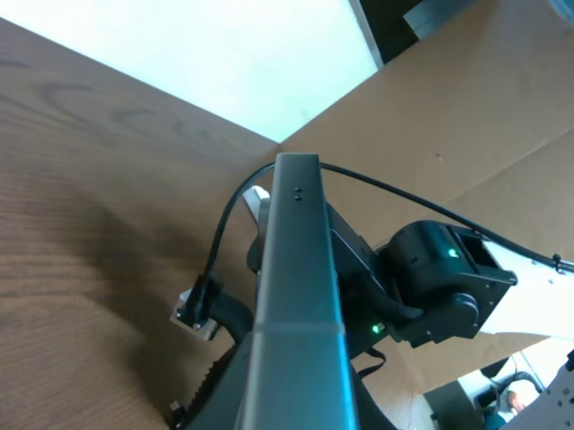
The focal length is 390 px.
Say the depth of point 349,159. 107.5 centimeters
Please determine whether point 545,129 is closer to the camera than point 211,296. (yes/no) no
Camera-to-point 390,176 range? 103.1 centimeters
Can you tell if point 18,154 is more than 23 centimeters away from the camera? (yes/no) yes
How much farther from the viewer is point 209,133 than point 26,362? 50.8 centimeters
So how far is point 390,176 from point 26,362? 90.8 centimeters
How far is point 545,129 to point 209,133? 77.7 centimeters
